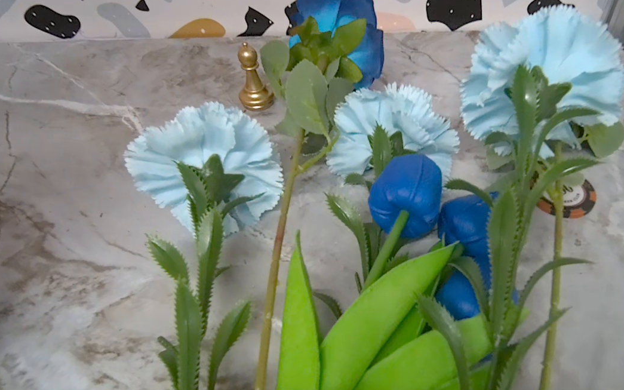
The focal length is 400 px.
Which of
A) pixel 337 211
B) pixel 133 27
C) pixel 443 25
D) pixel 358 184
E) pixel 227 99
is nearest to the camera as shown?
pixel 337 211

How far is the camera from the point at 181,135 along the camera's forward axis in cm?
20.5

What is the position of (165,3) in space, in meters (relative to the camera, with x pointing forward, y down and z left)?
(0.447, -0.170, 0.136)

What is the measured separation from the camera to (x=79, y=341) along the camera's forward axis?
19.8cm

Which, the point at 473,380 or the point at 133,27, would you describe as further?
the point at 133,27

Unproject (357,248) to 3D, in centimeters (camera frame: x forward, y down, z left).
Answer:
(21.6, 2.7, -2.6)

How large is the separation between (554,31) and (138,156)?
20.1cm

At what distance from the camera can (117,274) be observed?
224 mm

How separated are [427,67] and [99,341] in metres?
0.291

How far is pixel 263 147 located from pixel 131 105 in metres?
0.165

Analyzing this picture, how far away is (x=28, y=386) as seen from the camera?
0.610 ft

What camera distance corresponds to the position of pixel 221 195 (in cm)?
21.7

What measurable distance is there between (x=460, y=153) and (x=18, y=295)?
25.6 cm

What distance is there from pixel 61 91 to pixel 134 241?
7.27 inches

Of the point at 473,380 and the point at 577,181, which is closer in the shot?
the point at 473,380

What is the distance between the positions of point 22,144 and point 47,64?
0.368 ft

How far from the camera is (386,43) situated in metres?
0.375

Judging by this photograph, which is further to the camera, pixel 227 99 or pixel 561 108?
pixel 227 99

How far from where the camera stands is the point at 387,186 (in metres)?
0.182

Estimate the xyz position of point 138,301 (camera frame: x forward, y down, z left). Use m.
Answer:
(0.209, 0.050, 0.082)

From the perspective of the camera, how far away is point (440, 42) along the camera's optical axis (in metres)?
0.370

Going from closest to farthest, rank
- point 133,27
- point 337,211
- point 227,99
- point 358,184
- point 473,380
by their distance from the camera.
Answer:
point 473,380 → point 337,211 → point 358,184 → point 227,99 → point 133,27

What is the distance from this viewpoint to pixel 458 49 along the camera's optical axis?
0.357 m
